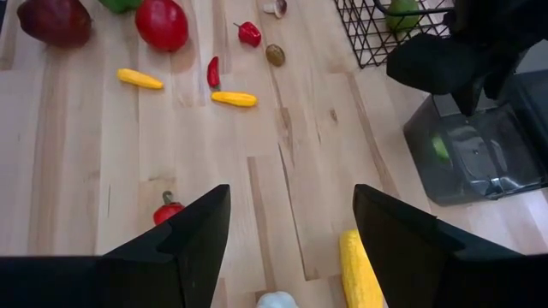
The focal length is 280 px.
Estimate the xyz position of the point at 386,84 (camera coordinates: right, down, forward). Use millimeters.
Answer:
(169, -101, 413)

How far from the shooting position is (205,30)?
424mm

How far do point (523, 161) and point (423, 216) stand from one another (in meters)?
0.432

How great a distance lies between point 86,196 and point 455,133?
0.484 meters

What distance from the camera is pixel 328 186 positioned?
350mm

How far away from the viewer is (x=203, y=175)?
34.3cm

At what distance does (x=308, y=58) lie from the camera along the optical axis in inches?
16.50

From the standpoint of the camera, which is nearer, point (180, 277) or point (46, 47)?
point (180, 277)

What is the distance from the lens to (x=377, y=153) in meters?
0.372

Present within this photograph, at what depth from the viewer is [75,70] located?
0.381 meters

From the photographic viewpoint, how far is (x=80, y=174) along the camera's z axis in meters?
0.331

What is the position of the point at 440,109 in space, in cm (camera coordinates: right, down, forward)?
(22.6, -5.8, 37.5)

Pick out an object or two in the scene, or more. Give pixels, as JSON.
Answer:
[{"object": "white garlic", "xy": [276, 299]}]

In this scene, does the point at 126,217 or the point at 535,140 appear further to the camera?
the point at 535,140

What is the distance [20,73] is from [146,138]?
0.201 meters

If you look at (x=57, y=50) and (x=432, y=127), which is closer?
(x=432, y=127)

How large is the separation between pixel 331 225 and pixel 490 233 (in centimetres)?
20.1

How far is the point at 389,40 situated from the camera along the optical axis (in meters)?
0.442
